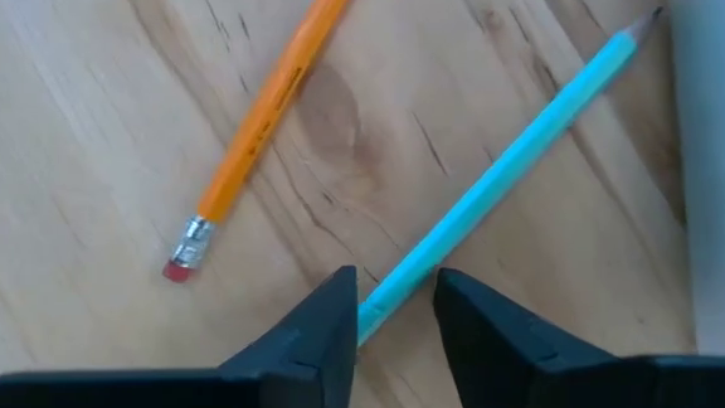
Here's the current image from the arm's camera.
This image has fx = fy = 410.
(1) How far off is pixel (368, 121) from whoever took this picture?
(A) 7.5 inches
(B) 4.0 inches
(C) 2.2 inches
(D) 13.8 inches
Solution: B
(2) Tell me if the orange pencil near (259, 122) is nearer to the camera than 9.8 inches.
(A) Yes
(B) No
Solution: A
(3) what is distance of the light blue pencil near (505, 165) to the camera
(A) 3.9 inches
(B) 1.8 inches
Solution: A
